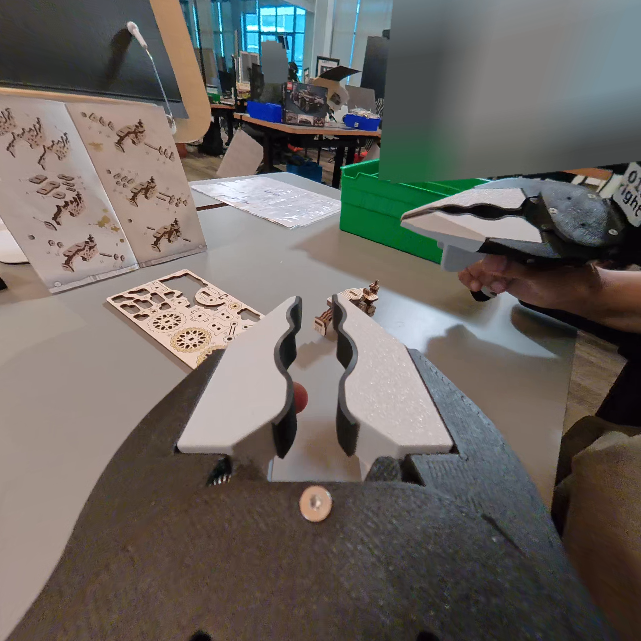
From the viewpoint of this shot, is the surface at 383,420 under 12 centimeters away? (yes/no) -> Yes
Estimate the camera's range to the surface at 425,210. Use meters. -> 0.221 meters
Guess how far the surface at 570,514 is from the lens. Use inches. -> 6.4 inches
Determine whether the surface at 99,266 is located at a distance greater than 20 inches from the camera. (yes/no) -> No
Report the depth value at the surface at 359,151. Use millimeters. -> 3867 millimeters
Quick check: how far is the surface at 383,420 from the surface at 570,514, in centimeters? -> 18.7 centimeters
